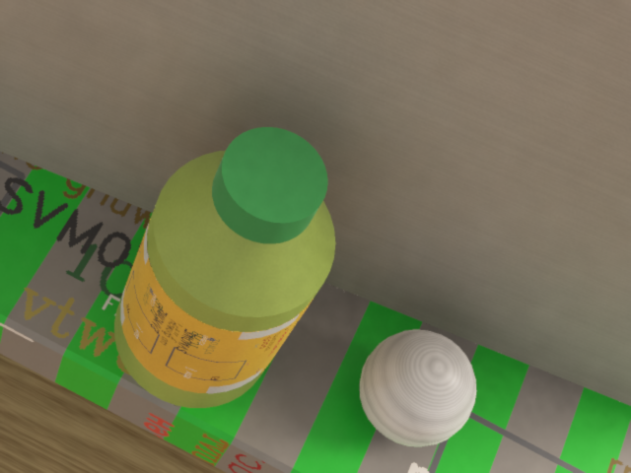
How long would a straight line from the ball at (417, 388) to point (318, 122) be? Give it in millimeters. Just the number. Answer: 95
How long would a straight line from the bottle at (226, 268) to point (497, 113) be? Give it in millimeters. Just the number. Answer: 88
How long would a straight line from point (234, 355) to point (89, 231) be? Give it in millimeters. Just the number. Answer: 90
